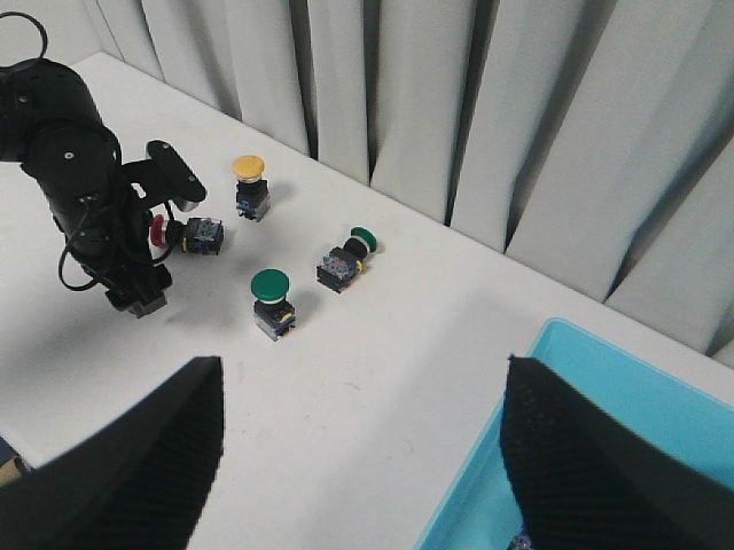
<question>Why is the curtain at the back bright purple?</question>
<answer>The curtain isn't purple; it's a plain grey.</answer>
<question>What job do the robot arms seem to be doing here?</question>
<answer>Picking up small push buttons</answer>
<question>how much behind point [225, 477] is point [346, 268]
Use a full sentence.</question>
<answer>The depth gap between point [225, 477] and the farther point [346, 268] is 126 mm.</answer>
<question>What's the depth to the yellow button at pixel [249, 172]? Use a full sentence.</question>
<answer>The depth of the yellow button at pixel [249, 172] is 661 mm.</answer>
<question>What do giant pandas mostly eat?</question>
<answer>Bamboo</answer>
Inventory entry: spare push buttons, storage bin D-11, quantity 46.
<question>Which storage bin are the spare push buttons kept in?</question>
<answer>Bin D-11</answer>
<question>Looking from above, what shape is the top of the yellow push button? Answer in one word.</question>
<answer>Round</answer>
